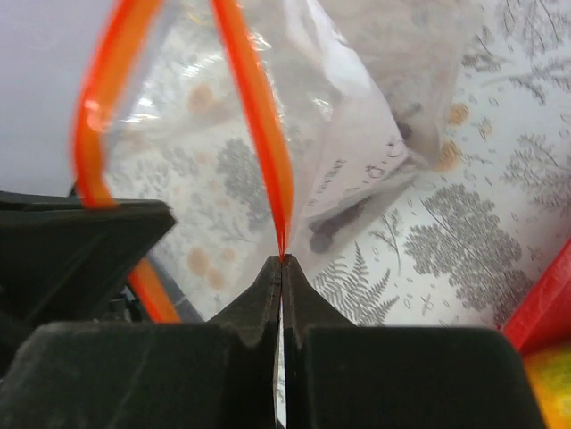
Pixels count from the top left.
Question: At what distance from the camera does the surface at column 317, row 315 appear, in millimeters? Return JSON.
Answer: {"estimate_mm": 84}

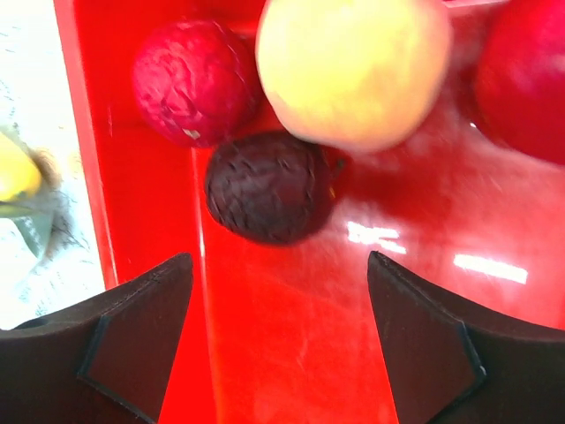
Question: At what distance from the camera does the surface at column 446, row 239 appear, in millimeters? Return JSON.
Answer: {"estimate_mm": 196}

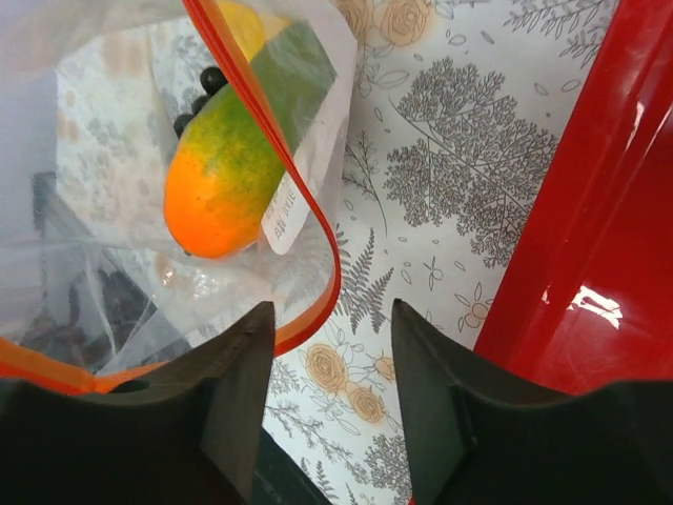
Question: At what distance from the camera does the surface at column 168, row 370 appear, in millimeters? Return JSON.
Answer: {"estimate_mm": 85}

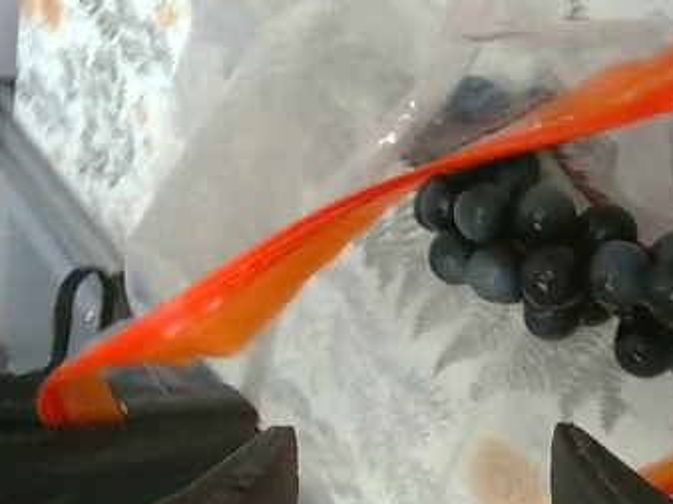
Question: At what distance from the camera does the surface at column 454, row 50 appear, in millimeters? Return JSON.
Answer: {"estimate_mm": 296}

